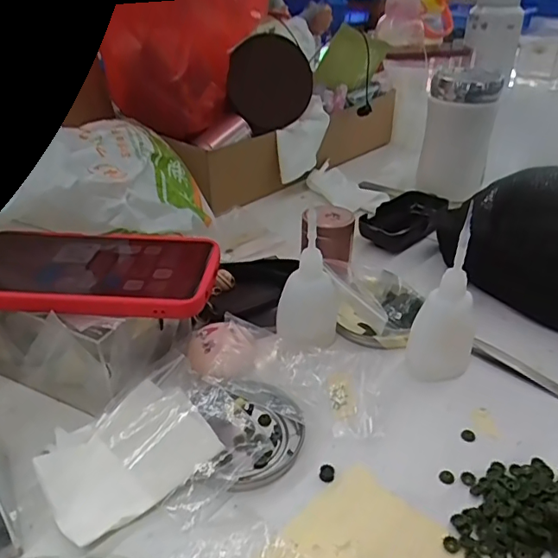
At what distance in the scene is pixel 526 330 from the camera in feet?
1.369

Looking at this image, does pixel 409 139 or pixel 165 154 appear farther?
pixel 409 139

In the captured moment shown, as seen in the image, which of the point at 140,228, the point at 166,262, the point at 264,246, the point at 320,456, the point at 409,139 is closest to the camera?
the point at 320,456

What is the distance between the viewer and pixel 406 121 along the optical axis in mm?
774

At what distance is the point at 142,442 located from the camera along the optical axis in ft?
0.934

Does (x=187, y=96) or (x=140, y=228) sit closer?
(x=140, y=228)

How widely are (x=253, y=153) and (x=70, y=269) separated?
30.4cm

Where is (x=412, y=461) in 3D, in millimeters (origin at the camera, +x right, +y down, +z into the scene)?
(78, 107, 306)

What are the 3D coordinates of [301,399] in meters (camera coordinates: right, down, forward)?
(0.015, 0.079, 0.340)

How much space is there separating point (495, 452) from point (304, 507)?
0.122m

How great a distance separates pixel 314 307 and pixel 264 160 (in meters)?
0.272

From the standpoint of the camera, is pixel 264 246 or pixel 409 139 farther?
pixel 409 139

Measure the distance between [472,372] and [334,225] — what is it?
156 mm

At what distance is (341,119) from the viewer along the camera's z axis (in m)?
0.688

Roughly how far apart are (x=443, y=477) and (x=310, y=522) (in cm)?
8.2

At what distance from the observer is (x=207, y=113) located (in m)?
0.566

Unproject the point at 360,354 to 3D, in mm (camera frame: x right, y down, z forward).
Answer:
(60, 55, 381)

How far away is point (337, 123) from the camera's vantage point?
69.1cm

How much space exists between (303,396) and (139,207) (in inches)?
7.73

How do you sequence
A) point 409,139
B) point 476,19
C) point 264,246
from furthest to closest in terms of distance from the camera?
point 476,19
point 409,139
point 264,246

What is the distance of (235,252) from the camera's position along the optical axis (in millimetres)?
517

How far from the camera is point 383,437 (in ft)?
1.038

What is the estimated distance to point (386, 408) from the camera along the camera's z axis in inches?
13.16
